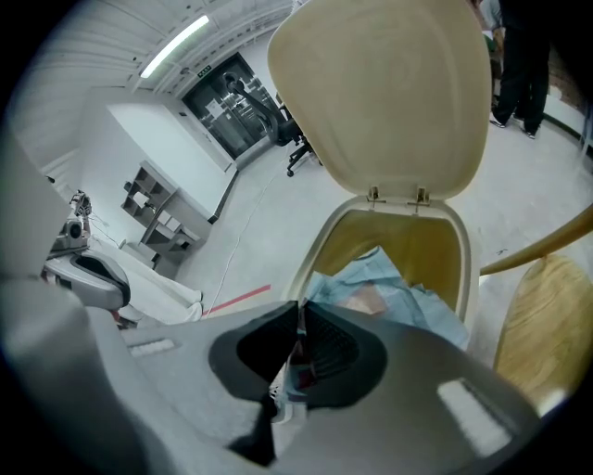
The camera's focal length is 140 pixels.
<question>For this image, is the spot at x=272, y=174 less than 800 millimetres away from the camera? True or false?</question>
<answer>False.</answer>
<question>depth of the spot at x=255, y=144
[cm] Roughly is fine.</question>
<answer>347 centimetres.</answer>
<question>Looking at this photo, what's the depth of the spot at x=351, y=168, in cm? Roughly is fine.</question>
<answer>17 centimetres.</answer>
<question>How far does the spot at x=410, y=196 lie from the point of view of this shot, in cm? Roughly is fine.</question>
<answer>16 centimetres.</answer>
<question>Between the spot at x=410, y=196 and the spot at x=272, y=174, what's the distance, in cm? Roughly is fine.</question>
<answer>184 centimetres.</answer>
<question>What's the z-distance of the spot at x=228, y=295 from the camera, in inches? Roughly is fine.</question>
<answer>33 inches.</answer>
